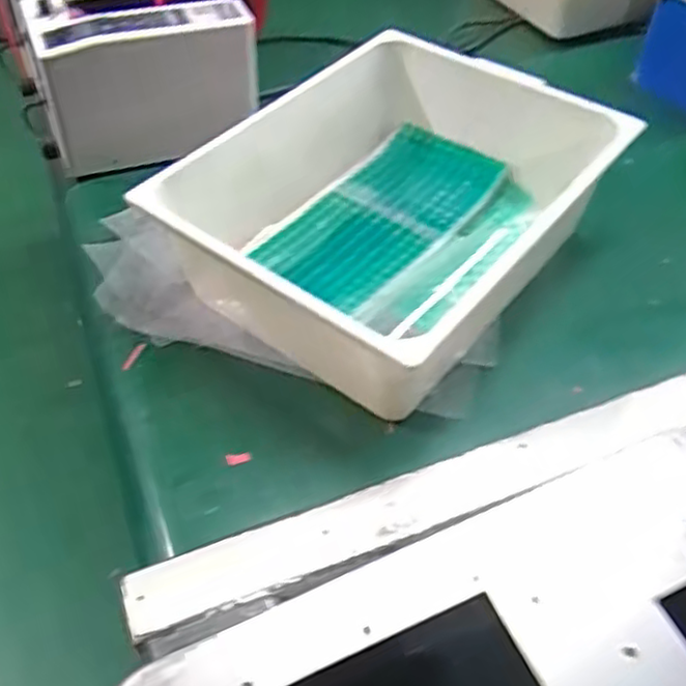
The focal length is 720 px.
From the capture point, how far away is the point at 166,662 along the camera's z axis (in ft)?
1.09

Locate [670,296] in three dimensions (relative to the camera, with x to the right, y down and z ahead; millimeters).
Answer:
(301, -42, 658)

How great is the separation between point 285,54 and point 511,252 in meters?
0.60

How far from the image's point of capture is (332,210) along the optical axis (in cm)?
71.3

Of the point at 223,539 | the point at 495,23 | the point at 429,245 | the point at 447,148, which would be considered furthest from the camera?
the point at 495,23

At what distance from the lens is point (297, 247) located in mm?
685

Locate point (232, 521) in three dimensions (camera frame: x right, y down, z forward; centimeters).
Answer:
(-7.8, 12.7, 51.0)

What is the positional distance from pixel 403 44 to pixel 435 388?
385 mm

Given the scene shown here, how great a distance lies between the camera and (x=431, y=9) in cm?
125.1

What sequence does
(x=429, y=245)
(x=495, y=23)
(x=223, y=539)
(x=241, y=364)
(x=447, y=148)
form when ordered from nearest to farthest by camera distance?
(x=223, y=539) → (x=241, y=364) → (x=429, y=245) → (x=447, y=148) → (x=495, y=23)

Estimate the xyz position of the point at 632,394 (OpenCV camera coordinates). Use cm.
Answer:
(23.6, 4.2, 58.4)

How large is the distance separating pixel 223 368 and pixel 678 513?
358 millimetres

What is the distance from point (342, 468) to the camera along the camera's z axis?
0.54 m

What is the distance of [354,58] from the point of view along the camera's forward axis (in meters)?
0.72

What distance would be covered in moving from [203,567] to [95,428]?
1290 millimetres

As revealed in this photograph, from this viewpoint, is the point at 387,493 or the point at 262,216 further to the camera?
the point at 262,216

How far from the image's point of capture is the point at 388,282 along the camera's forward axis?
2.115ft

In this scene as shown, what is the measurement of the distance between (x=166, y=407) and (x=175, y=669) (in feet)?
0.90

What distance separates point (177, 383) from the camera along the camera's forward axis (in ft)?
1.94

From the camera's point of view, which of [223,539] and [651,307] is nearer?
[223,539]

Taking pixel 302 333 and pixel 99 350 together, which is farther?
pixel 302 333

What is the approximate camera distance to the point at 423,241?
0.69m

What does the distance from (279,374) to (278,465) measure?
0.272 feet
